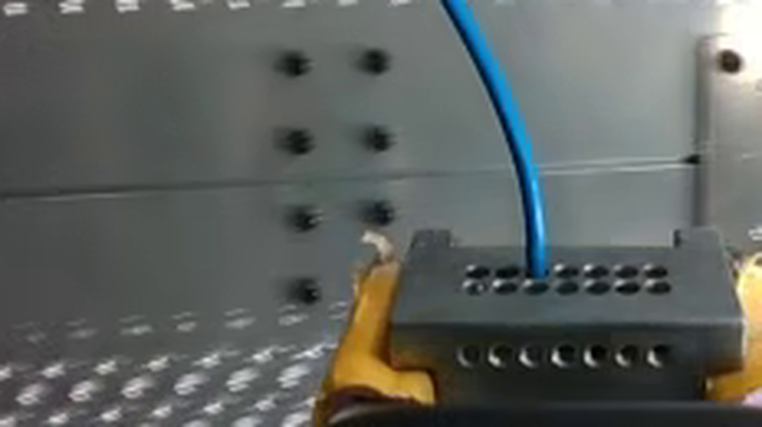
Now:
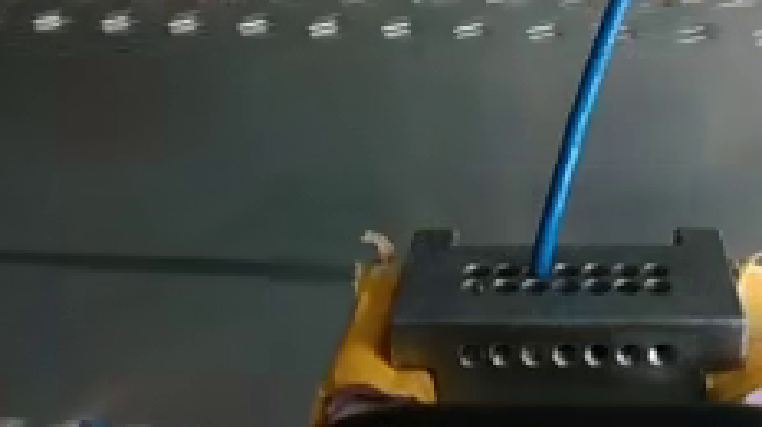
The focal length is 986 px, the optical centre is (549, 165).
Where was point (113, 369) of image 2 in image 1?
out of view
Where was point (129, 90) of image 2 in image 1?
out of view
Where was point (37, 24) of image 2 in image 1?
out of view
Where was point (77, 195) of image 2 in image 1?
out of view
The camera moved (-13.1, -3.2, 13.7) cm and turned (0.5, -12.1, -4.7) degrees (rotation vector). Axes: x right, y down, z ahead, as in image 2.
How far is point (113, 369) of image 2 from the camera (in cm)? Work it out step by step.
Match in image 1: out of view, so can't triangulate
Estimated depth: about 29.5 cm
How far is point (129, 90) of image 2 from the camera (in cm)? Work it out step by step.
Match in image 1: out of view, so can't triangulate
Estimated depth: about 27.9 cm
